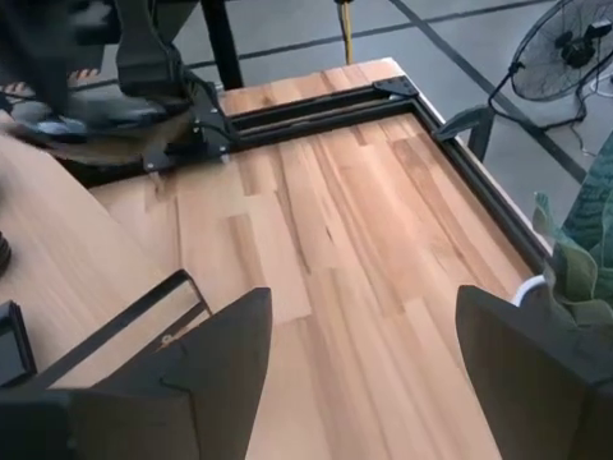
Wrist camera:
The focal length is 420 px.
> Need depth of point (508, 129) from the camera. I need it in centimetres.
195.2cm
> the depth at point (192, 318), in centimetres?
30.2cm
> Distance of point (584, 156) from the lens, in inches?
70.2in
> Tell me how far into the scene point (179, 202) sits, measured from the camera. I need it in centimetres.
58.9cm
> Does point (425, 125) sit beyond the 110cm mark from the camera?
no
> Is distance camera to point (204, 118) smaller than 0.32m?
no
